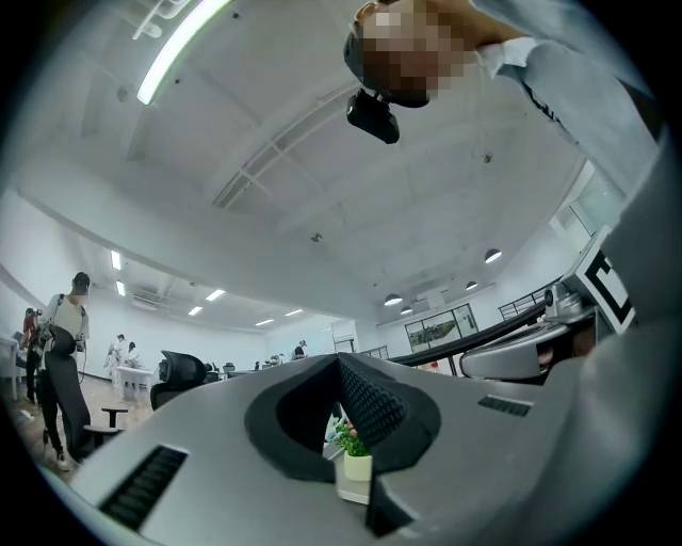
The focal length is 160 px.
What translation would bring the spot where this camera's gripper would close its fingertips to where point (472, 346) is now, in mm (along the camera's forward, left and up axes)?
(601, -738, -363)

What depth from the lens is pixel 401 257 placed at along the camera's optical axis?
4582 millimetres

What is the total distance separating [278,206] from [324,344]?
4.62 m

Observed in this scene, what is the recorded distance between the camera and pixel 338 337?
5428 mm

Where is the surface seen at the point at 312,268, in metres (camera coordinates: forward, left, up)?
(3.753, 0.643, 0.096)

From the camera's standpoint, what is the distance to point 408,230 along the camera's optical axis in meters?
3.80

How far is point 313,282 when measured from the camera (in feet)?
12.03

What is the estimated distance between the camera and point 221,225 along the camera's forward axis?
211.1cm

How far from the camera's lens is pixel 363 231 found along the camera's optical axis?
3.64 m

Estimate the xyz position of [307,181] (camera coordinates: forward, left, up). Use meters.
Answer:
(2.402, 0.532, 1.477)

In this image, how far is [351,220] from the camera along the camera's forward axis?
328.1 centimetres

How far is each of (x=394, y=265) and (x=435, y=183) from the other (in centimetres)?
261.0

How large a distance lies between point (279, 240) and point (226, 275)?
1.33 meters

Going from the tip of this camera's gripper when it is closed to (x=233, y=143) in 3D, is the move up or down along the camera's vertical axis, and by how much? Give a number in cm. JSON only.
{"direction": "up", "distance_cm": 169.6}

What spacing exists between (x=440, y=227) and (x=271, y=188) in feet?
13.35

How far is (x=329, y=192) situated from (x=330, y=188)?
0.08m

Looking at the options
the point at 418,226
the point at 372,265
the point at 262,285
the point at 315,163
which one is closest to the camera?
the point at 315,163

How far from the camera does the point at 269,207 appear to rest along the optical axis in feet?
8.65

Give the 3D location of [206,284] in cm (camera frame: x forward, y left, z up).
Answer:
(186.2, 185.9, -16.6)

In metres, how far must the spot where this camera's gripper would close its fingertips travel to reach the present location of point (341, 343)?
5.75

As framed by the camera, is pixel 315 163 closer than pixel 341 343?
Yes

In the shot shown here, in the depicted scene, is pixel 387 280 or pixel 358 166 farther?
pixel 387 280

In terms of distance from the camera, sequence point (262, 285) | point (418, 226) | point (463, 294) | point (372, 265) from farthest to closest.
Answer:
1. point (463, 294)
2. point (372, 265)
3. point (418, 226)
4. point (262, 285)

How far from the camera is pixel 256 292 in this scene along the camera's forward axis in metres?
2.41

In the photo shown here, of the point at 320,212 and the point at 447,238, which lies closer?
the point at 320,212

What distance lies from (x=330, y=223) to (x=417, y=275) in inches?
150.25

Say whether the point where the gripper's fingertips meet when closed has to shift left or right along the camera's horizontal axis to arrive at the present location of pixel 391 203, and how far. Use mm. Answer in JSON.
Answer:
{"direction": "right", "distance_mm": 1045}
